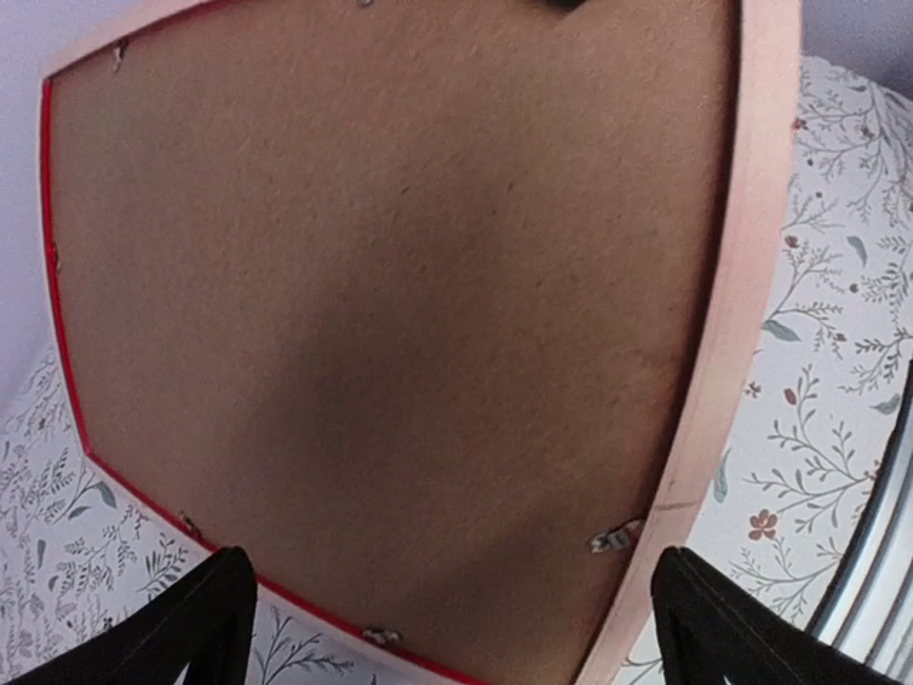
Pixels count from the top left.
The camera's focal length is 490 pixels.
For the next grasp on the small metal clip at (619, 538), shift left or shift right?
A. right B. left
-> A
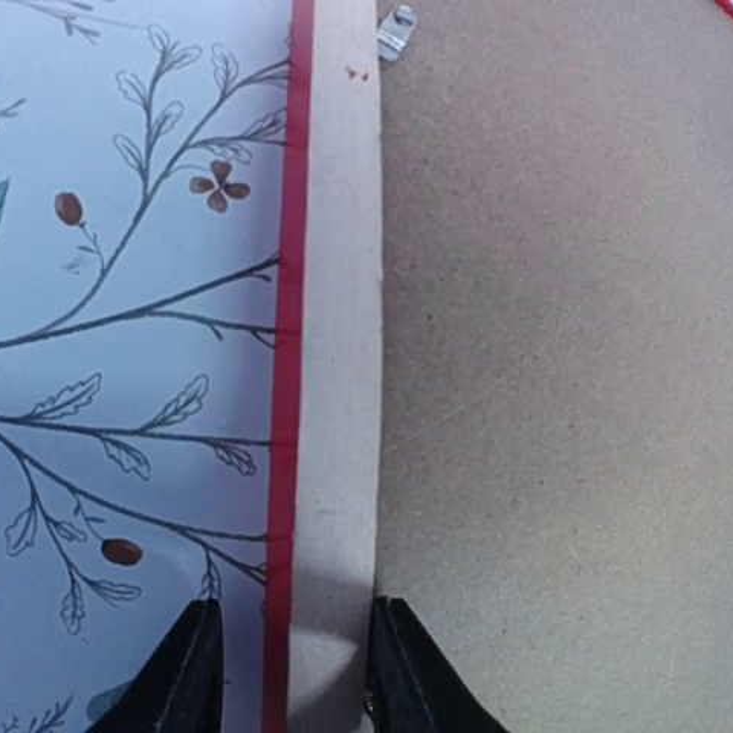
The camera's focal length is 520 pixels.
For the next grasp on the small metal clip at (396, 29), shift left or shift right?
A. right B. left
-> A
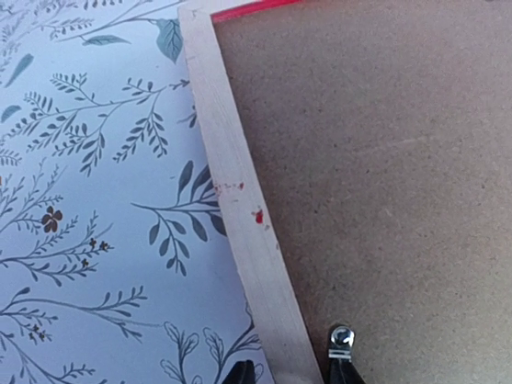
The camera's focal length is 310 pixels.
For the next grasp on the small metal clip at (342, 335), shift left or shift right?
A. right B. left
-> A
